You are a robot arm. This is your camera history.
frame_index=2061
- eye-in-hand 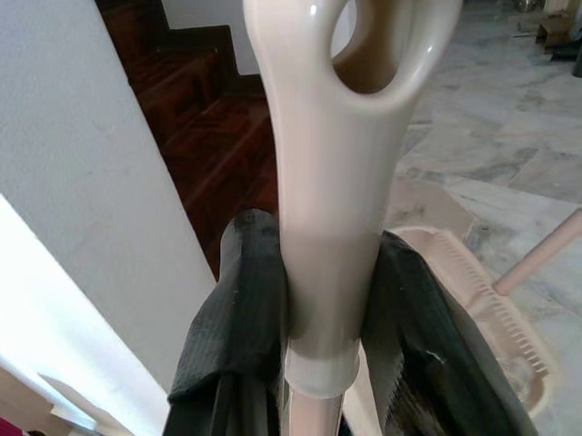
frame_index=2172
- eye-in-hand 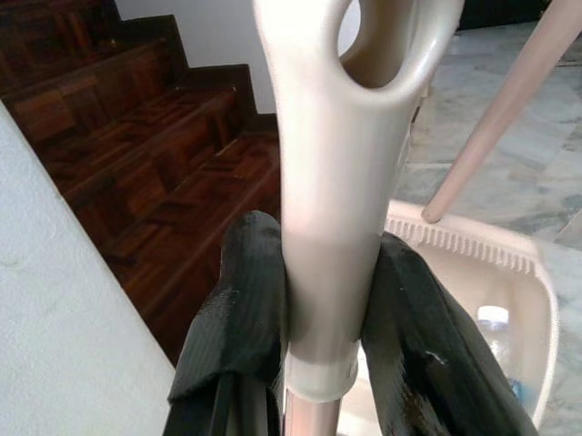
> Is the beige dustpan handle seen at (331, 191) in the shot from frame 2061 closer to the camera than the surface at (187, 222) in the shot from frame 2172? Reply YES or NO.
YES
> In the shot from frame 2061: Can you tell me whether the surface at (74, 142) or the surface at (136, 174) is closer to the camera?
the surface at (74, 142)
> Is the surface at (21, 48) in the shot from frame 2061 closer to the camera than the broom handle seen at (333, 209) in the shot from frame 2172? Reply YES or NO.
NO
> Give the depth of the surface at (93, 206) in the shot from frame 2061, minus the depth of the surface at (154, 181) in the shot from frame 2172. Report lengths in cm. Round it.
-66 centimeters
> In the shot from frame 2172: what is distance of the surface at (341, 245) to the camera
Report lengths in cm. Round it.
7 centimeters
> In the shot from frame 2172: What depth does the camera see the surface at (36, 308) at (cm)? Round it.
25 centimeters
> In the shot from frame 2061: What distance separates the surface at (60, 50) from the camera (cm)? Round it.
27 centimeters
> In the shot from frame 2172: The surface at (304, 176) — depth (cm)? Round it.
6 centimeters
